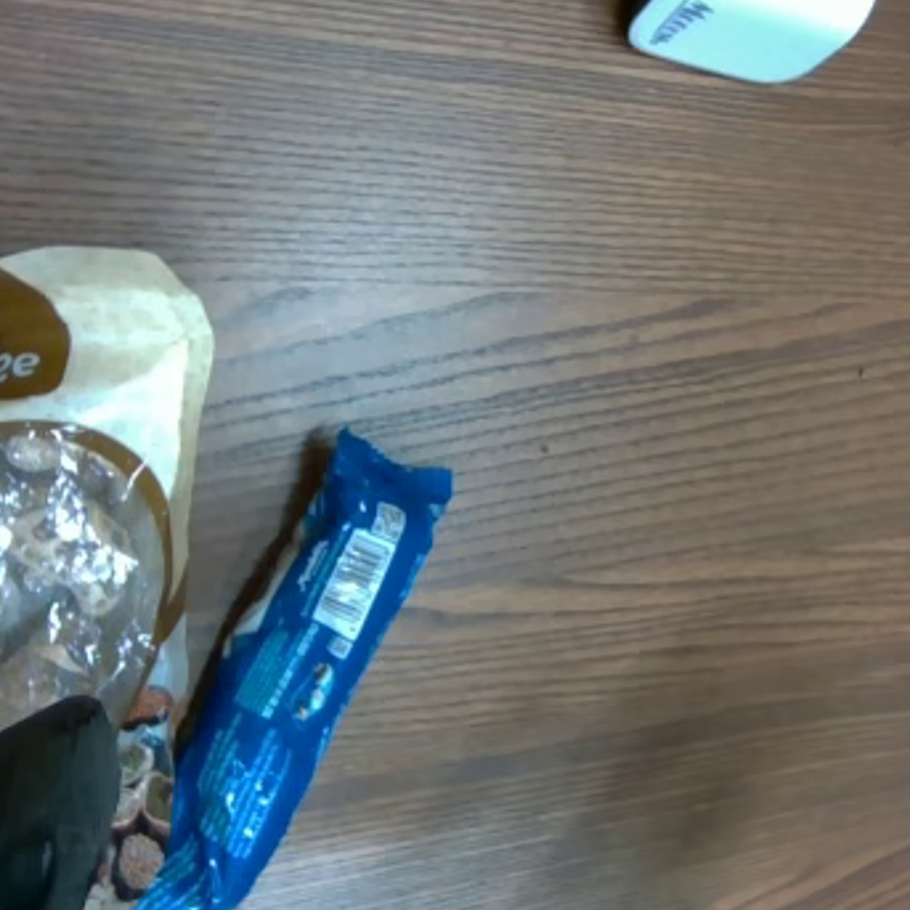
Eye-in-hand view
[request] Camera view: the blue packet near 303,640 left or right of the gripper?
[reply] The blue packet near 303,640? left.
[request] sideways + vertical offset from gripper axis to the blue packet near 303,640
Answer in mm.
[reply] Shift 85 millimeters to the left and 116 millimeters down.
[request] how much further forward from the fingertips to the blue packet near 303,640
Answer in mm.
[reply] Approximately 162 millimeters.
